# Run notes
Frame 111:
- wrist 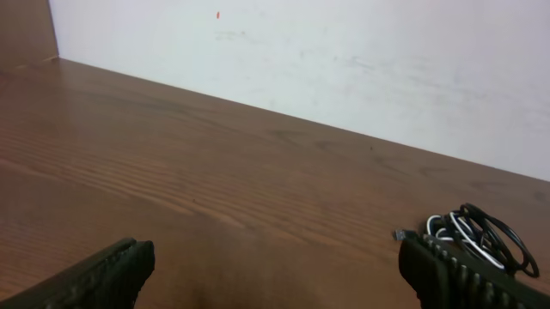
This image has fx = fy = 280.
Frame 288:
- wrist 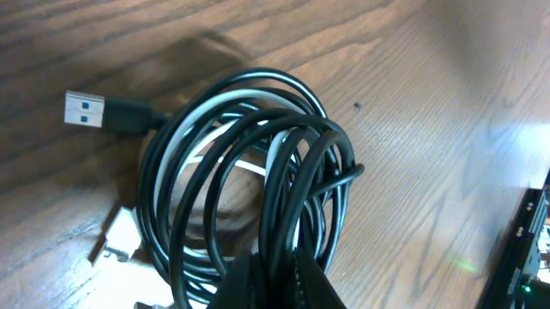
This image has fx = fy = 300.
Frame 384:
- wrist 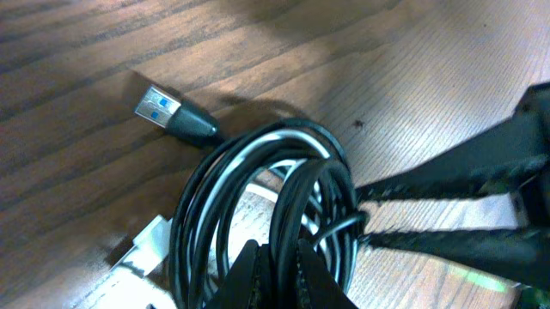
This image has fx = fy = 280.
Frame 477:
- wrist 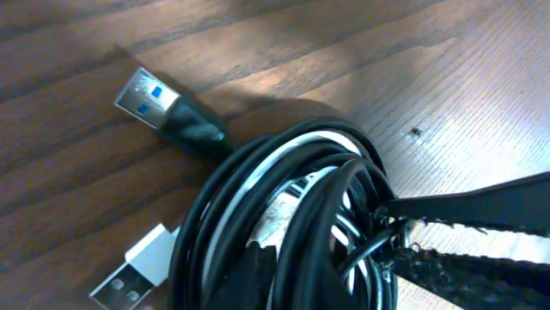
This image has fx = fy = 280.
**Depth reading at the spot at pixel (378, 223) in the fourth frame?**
Approx. 10.6 centimetres

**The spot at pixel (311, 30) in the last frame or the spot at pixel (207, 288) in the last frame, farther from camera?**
The spot at pixel (311, 30) in the last frame

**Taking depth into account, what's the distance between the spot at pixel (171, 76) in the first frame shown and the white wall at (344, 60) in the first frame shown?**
Approx. 37.0 centimetres

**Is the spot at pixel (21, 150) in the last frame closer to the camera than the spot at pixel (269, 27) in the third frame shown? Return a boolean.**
True

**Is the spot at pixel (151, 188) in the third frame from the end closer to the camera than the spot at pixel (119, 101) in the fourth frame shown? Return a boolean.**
False

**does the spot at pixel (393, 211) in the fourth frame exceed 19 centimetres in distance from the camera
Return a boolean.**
False

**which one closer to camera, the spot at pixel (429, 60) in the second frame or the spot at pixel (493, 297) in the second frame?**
The spot at pixel (429, 60) in the second frame

